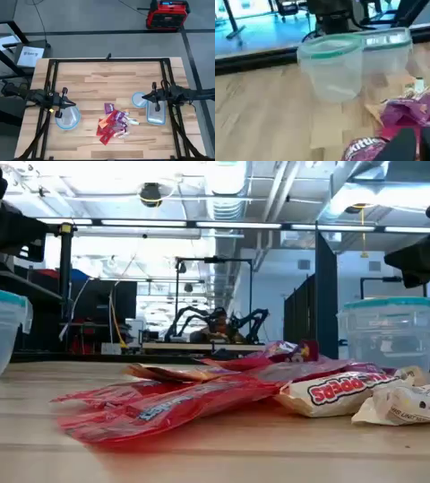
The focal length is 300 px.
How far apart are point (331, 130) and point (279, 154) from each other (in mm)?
70

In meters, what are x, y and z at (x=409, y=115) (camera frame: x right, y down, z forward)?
(0.104, 0.042, 0.346)

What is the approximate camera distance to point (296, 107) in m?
0.49

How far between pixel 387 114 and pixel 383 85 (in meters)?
0.14

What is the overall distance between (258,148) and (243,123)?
0.288 ft

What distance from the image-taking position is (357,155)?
320mm

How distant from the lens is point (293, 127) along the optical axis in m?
0.44

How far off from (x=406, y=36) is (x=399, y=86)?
12.5cm

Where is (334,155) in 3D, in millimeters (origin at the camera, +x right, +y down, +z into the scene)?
(15, 87, 351)

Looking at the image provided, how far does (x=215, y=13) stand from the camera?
446.3 cm

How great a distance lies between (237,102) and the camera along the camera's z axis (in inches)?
22.17

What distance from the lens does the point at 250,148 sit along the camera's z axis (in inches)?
16.21

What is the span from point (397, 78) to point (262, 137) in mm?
238

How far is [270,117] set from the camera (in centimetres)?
48.4

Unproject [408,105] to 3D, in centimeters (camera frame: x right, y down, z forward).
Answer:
(10.3, 3.0, 35.3)

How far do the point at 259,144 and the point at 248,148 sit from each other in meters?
0.01

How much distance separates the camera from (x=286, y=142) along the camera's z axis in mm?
403

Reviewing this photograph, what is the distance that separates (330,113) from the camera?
0.45m
